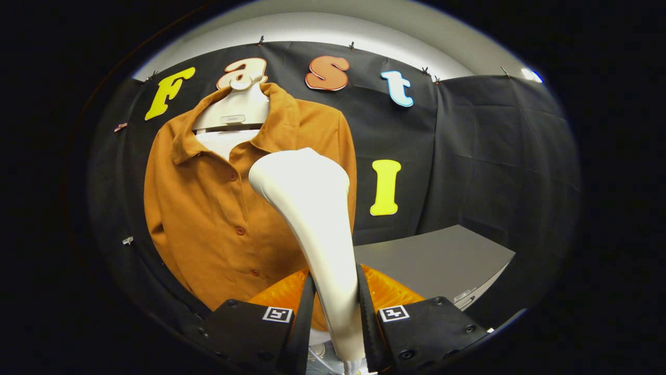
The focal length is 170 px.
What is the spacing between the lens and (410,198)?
97.6cm

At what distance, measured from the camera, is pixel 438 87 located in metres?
0.820

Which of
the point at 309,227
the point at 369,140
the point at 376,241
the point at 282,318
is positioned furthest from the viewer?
the point at 376,241

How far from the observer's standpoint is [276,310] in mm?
63

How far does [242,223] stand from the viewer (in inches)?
9.24

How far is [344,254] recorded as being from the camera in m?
0.114

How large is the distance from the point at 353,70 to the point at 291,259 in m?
0.931

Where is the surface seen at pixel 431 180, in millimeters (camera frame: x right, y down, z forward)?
(633, -109, 1007)

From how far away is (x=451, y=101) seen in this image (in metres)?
0.780

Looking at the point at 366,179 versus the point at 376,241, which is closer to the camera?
the point at 366,179

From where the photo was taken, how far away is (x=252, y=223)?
0.791 ft

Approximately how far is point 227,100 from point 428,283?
22.84 inches

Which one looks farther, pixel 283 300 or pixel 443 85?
pixel 443 85

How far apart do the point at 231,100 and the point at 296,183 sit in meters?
0.264

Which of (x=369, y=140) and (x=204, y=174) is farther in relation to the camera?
(x=369, y=140)

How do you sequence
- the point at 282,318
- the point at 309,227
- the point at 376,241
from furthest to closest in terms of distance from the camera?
the point at 376,241, the point at 309,227, the point at 282,318

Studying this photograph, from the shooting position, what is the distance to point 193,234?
20.8 cm

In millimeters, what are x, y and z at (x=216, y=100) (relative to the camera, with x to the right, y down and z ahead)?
(-224, -202, 211)

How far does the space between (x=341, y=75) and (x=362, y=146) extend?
43.3cm

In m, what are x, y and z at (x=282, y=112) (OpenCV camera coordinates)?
(-0.083, -0.147, 0.229)

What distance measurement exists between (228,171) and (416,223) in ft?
3.765

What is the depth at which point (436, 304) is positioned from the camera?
2.34 inches

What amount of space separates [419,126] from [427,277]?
93.6cm
